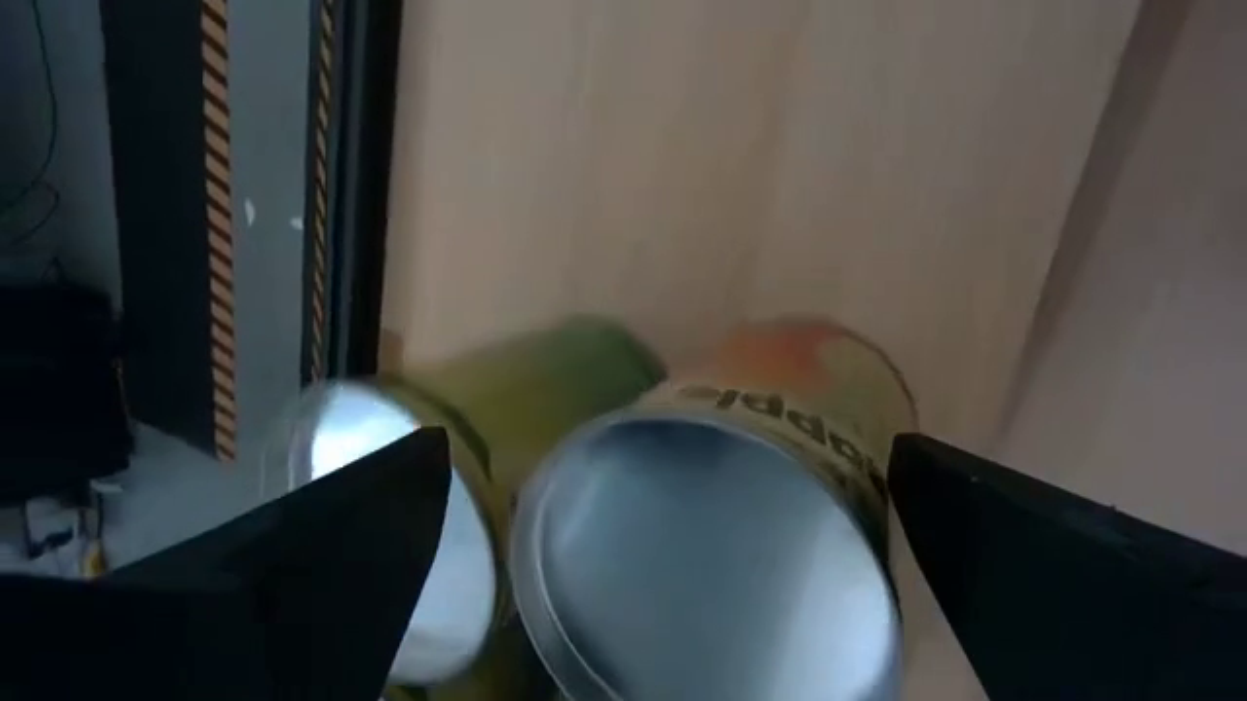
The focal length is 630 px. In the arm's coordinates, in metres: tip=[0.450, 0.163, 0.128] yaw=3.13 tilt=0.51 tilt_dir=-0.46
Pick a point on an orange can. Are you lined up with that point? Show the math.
Orange can: at (704, 565)
Where the gripper would land: (686, 466)
Error right in the image ≈ 0.006 m
Error up in the image ≈ -0.013 m
Image right, in the arm's axes = (cos(yaw), sin(yaw)) = (cos(3.13), sin(3.13)) = (-1.000, 0.012)
Image up, in the arm's axes = (-sin(yaw), cos(yaw)) = (-0.012, -1.000)
Move = error right × image right + error up × image up = 0.006 × (-1.000, 0.012) + (-0.013) × (-0.012, -1.000) = (-0.006, 0.013) m
Goal = tip + move = (0.450, 0.163) + (-0.006, 0.013) = (0.444, 0.176) m
Distance to move = √((-0.006)² + 0.013²) = 0.014 m
Lined up (within 0.02 m)? 0.014 < 0.02, so yes
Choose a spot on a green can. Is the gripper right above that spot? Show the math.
Green can: at (456, 581)
Where the gripper would land: (686, 466)
Error right in the image ≈ -0.041 m
Error up in the image ≈ -0.024 m
Image right, in the arm's axes = (cos(yaw), sin(yaw)) = (cos(3.13), sin(3.13)) = (-1.000, 0.012)
Image up, in the arm's axes = (-sin(yaw), cos(yaw)) = (-0.012, -1.000)
Move = error right × image right + error up × image up = -0.041 × (-1.000, 0.012) + (-0.024) × (-0.012, -1.000) = (0.041, 0.024) m
Goal = tip + move = (0.450, 0.163) + (0.041, 0.024) = (0.491, 0.187) m
Distance to move = √(0.041² + 0.024²) = 0.048 m
Lined up (within 0.02 m)? 0.048 ≥ 0.02, so no
